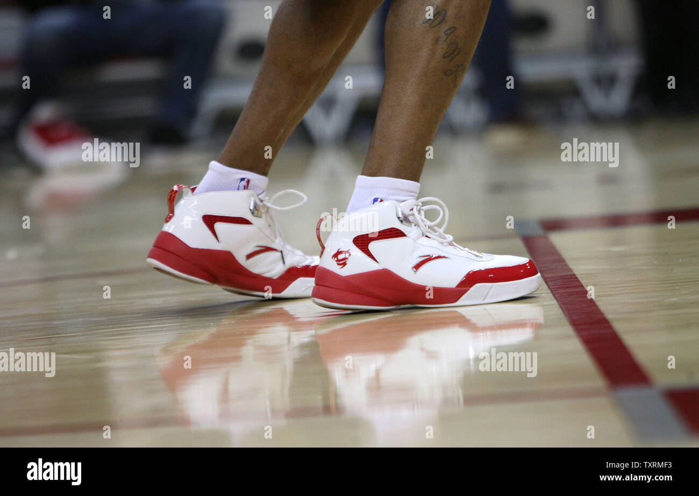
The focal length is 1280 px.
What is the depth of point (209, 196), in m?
1.950
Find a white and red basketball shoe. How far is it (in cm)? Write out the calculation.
Position in the image: (411, 263)
Edges: (321, 255), (539, 276)
Size in the image = sqrt((539 - 321)^2 + (276 - 255)^2) = 219 px
True size: about 31.0 cm
Depth = focal length * true size / size in the image = 1280 * 31.0 / 219 = 181.2 cm
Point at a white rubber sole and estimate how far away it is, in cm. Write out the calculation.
Position in the image: (468, 298)
Edges: (314, 303), (541, 282)
Size in the image = sqrt((541 - 314)^2 + (303 - 282)^2) = 228 px
True size: about 32.2 cm
Depth = focal length * true size / size in the image = 1280 * 32.2 / 228 = 180.8 cm
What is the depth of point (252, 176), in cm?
199.7
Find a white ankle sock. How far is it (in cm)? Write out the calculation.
Position in the image: (381, 191)
Edges: (351, 195), (419, 185)
Size in the image = sqrt((419 - 351)^2 + (195 - 185)^2) = 69 px
True size: about 9.7 cm
Depth = focal length * true size / size in the image = 1280 * 9.7 / 69 = 179.9 cm
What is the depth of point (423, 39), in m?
1.809
